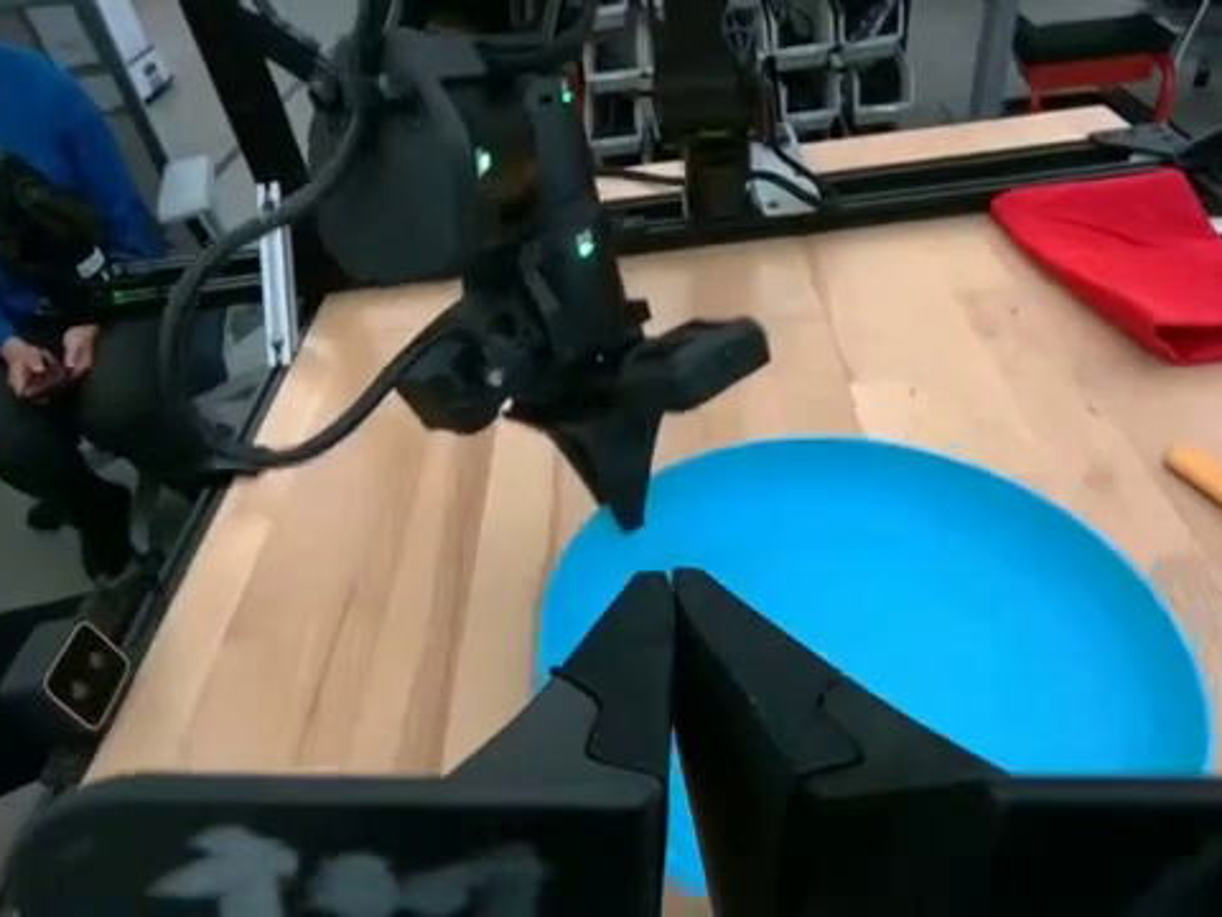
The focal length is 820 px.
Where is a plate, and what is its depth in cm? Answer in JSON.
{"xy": [935, 576], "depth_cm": 38.8}
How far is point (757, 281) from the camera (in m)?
0.636
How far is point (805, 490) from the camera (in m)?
0.416
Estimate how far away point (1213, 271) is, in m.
0.531
